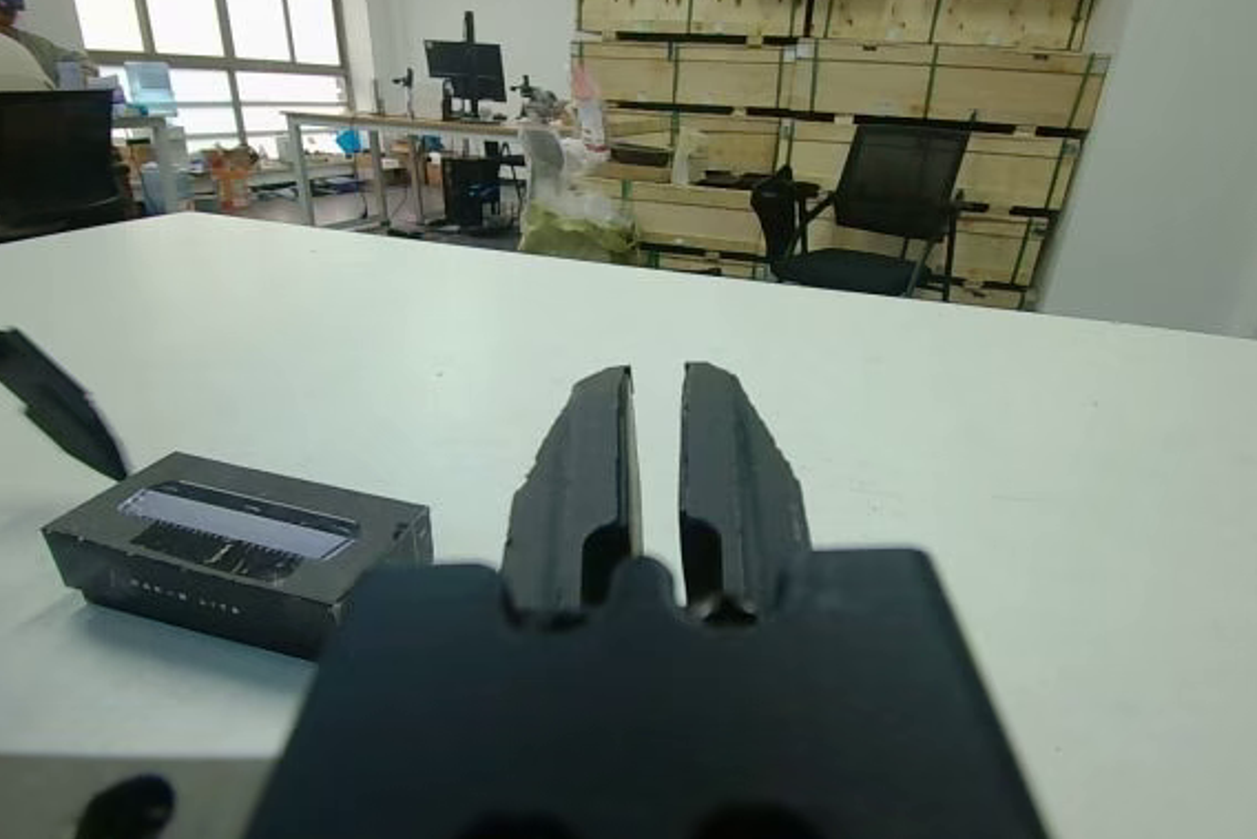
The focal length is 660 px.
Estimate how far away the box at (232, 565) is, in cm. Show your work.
Physical span ≈ 6.1 cm
Endpoints: (217, 636), (253, 469)
Span in pixels = sqrt((253 - 217)^2 + (636 - 469)^2) = 171 px
Distance from the camera = focal length * physical span / span in pixels = 660 * 6.1 / 171 = 23.5 cm
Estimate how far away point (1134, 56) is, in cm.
209.5
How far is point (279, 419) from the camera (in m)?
0.364
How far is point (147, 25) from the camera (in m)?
3.889
